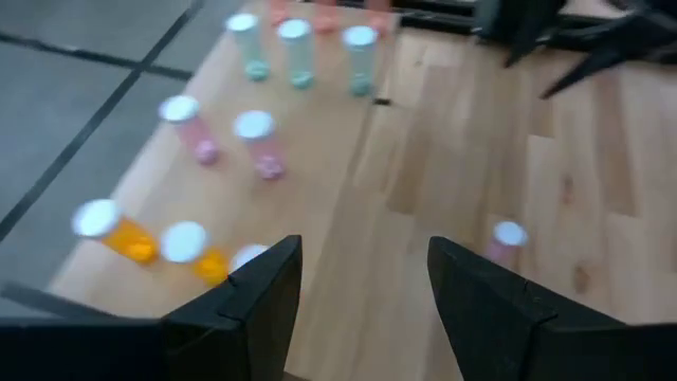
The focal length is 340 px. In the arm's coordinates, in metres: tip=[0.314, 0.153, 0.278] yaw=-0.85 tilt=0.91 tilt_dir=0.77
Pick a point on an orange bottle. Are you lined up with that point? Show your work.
Orange bottle: at (102, 223)
Going straight down, the gripper lands at: (371, 358)
Gap right in the image ~ -0.167 m
Gap up in the image ~ 0.055 m
Image right, in the arm's axes = (cos(yaw), sin(yaw)) = (cos(-0.85), sin(-0.85)) = (0.660, -0.751)
Image up, in the arm's axes = (-sin(yaw), cos(yaw)) = (0.751, 0.660)
Move = gap right * image right + gap up * image up = -0.167 * (0.660, -0.751) + 0.055 * (0.751, 0.660) = (-0.069, 0.162) m
Goal = tip + move = (0.314, 0.153) + (-0.069, 0.162) = (0.245, 0.315) m
Distance to move = sqrt((-0.069)**2 + 0.162**2) = 0.176 m
Lined up (within 0.02 m)? 0.176 >= 0.02, so no
